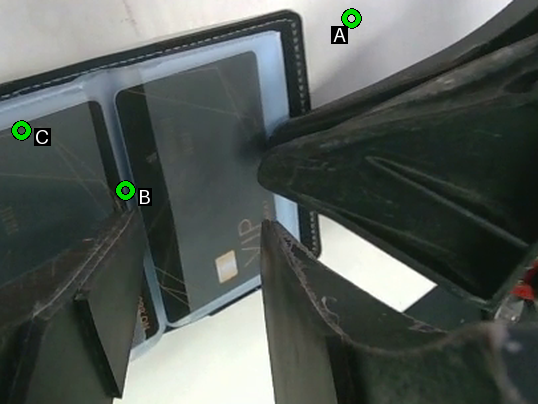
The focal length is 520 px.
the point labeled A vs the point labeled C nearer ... The point labeled C.
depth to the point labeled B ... 15.3 cm.
